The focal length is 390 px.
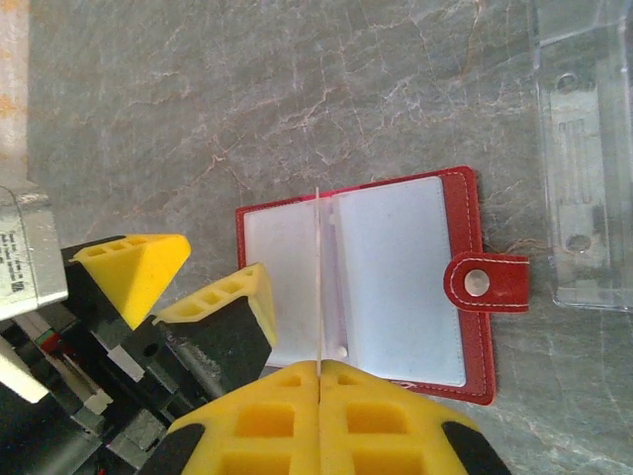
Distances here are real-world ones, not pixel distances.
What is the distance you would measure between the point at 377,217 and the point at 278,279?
0.261 feet

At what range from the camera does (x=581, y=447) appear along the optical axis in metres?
0.148

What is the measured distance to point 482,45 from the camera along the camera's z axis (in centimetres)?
16.6

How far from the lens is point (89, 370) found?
0.160 meters

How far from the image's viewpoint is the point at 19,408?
142 mm

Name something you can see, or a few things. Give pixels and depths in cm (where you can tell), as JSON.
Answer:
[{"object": "clear plastic case", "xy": [584, 148]}, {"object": "card holder", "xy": [396, 287], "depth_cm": 19.1}, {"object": "table", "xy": [198, 99], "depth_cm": 29.5}]

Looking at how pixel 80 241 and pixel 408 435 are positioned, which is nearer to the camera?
pixel 408 435

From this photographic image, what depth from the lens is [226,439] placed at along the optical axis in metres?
0.060

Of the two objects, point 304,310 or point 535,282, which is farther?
point 304,310

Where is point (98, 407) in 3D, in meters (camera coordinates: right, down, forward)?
(-0.079, 0.062, 0.137)

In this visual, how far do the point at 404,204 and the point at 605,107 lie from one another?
0.086 m

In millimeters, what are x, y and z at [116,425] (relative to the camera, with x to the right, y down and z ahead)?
(-76, 71, 143)

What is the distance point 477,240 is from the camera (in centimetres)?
16.8

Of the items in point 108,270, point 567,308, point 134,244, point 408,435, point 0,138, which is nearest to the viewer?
point 408,435

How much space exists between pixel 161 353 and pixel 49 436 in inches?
2.14

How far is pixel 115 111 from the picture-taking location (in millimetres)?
381

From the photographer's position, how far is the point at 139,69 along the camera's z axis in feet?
1.142

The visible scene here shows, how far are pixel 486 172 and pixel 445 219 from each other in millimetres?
26
